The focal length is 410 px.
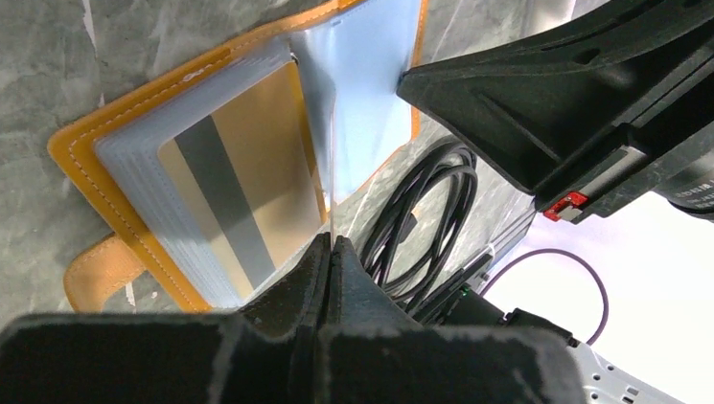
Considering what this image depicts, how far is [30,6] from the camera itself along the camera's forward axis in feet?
0.29

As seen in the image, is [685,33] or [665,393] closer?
[685,33]

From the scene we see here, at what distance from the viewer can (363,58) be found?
0.17 m

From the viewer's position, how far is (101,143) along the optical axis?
0.367 feet

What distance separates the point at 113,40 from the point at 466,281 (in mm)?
502

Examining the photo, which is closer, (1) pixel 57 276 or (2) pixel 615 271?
(1) pixel 57 276

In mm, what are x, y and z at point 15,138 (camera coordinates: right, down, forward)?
(-85, -16, 100)

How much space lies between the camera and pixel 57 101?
103 mm

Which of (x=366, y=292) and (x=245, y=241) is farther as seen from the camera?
(x=245, y=241)

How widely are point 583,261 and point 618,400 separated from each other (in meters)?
0.35

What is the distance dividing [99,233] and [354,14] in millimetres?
116

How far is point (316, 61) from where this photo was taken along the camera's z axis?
15.0cm

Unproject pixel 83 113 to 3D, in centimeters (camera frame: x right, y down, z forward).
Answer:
(-7.3, -2.4, 10.9)

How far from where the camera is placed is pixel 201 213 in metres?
0.13

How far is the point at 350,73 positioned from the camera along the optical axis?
0.548 feet

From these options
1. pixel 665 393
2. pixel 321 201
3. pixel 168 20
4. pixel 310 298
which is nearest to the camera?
pixel 310 298

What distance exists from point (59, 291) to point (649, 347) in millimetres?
806

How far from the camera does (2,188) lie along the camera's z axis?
4.07 inches

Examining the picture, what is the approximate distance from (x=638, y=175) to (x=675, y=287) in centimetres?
60.2

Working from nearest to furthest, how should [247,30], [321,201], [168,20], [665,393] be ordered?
[168,20] → [247,30] → [321,201] → [665,393]

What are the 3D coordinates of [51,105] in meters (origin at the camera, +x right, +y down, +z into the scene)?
(-0.077, -0.024, 0.102)

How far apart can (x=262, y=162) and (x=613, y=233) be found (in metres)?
0.67

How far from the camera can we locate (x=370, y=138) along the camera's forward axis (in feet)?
0.67
